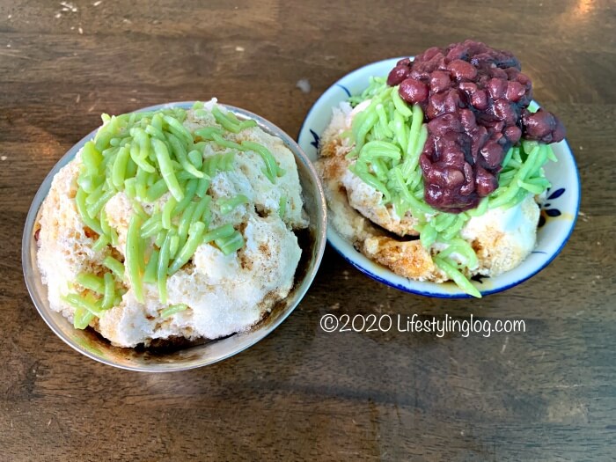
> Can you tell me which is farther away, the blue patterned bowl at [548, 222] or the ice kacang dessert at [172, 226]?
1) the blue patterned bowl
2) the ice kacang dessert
1
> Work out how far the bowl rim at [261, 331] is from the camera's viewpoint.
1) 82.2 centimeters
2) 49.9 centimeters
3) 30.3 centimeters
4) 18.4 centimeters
3
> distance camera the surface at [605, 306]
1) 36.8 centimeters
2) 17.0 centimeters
1
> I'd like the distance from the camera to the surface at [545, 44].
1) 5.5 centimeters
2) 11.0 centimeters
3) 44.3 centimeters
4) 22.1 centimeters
3
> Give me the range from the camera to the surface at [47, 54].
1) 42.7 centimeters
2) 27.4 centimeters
1
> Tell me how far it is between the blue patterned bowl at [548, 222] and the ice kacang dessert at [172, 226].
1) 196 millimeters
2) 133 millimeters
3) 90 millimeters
1
